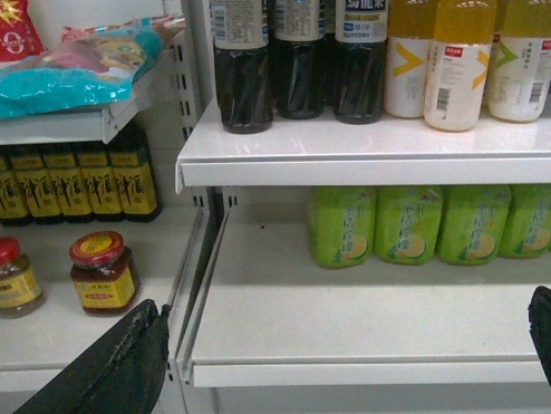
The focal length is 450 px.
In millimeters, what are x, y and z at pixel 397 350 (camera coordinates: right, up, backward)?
(164, -194, -595)

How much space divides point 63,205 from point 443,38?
2.364 feet

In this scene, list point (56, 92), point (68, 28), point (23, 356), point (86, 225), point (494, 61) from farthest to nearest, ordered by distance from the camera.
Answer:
point (86, 225) → point (68, 28) → point (23, 356) → point (494, 61) → point (56, 92)

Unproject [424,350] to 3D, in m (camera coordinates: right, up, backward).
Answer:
(0.199, -0.193, -0.592)

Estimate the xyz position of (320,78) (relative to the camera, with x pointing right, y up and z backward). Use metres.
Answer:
(0.059, 0.167, -0.583)

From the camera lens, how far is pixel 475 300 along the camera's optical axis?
0.659 m

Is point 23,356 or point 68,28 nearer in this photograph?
point 23,356

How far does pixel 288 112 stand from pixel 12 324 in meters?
0.498

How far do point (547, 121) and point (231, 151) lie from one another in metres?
0.408

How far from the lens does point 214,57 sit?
53.6cm

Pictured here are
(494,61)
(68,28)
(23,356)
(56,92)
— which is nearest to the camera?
(56,92)

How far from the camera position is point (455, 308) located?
64.8 cm

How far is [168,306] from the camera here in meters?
0.689

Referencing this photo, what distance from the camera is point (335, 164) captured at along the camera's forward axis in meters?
0.495

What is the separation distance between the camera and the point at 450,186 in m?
0.667

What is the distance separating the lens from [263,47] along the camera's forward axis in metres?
0.525

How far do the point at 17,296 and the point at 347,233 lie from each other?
1.595ft

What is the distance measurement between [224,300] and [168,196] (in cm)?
31.2

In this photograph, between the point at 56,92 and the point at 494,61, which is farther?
the point at 494,61

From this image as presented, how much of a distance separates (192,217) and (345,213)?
352 mm

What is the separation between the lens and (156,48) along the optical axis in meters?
0.648

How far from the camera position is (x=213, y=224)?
924 millimetres

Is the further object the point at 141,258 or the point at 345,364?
the point at 141,258
